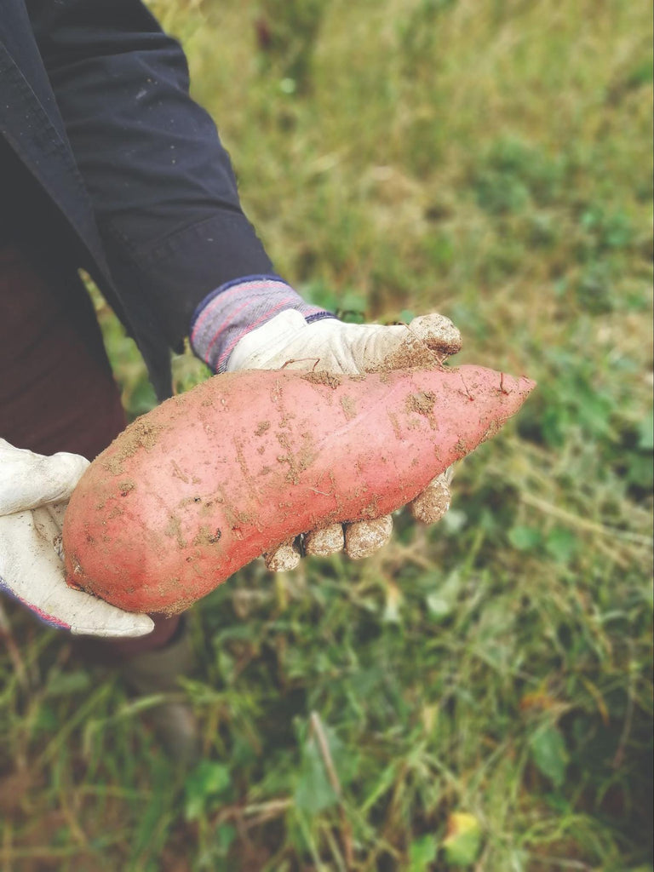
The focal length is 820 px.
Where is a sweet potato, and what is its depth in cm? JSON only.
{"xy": [266, 471], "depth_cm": 46.7}
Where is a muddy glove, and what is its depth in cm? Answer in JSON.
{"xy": [318, 347], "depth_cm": 50.8}
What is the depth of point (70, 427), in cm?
56.5
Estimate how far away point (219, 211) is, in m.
0.513
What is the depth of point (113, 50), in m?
0.490
